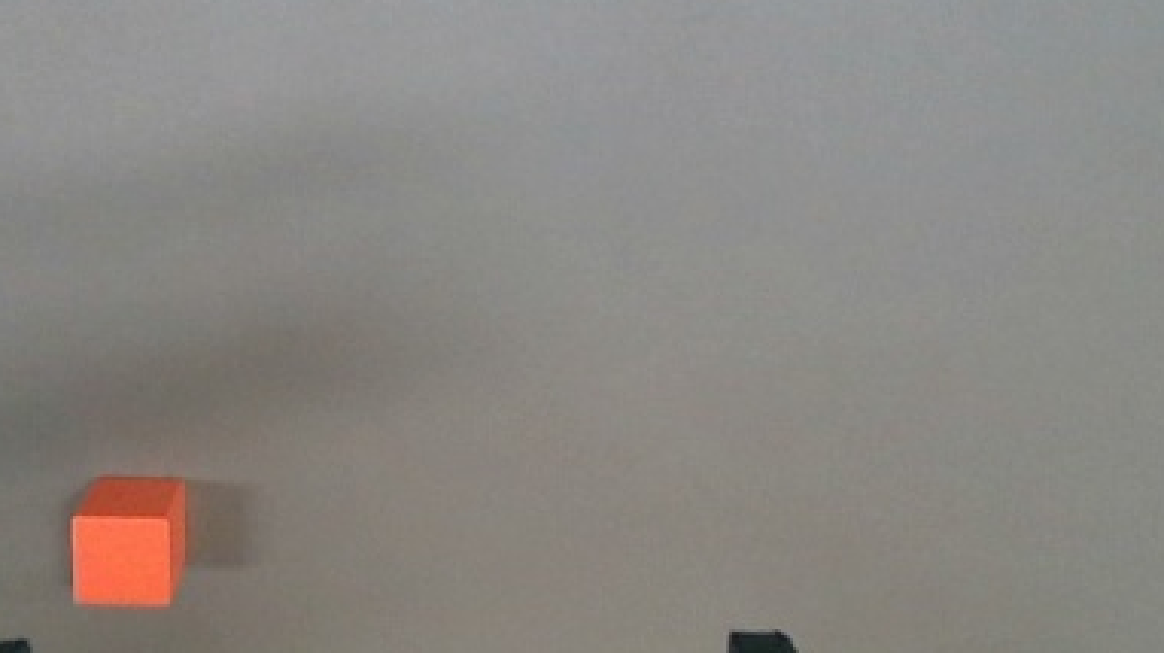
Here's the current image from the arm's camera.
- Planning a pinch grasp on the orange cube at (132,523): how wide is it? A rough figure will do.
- approximately 5 cm
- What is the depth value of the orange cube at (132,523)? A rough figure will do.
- approximately 60 cm
